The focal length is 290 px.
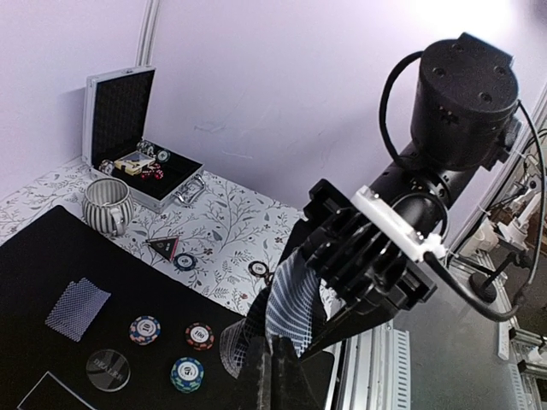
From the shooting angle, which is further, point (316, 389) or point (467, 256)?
point (467, 256)

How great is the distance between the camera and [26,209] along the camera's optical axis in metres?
0.450

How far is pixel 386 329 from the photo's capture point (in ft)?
1.623

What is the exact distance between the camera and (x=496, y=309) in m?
0.622

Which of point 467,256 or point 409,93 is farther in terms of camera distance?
point 467,256

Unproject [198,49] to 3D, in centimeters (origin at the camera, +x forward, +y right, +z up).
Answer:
(68.1, -18.9, 39.7)

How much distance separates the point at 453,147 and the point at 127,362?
0.422m

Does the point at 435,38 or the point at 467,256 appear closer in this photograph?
the point at 435,38

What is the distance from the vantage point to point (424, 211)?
0.166 meters

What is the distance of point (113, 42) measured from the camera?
58.2 centimetres

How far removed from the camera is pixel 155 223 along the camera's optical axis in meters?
0.554

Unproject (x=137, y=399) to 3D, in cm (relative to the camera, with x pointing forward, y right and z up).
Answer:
(28.2, -16.8, -25.0)

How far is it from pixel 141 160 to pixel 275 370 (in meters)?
0.700

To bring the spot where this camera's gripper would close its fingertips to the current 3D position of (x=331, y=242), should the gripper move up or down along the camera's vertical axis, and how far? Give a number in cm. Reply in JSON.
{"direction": "up", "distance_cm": 3.8}

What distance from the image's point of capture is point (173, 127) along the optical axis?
2.667ft

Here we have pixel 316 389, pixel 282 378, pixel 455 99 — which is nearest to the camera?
pixel 282 378

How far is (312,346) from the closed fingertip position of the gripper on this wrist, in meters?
0.084

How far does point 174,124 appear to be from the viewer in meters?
0.807

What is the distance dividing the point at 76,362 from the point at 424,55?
47.5 cm

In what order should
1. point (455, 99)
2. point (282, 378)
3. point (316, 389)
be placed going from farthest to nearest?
point (316, 389)
point (455, 99)
point (282, 378)

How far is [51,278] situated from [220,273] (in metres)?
0.297

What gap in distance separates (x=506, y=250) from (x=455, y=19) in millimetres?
997

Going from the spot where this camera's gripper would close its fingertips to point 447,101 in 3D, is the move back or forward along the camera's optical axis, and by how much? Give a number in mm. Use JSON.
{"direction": "forward", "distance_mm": 22}

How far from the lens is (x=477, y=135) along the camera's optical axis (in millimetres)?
120

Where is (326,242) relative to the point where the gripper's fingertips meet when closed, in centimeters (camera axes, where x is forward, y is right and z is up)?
(0.2, 1.8, 3.8)

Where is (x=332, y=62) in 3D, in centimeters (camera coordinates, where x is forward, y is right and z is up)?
(61.6, 14.5, 32.2)
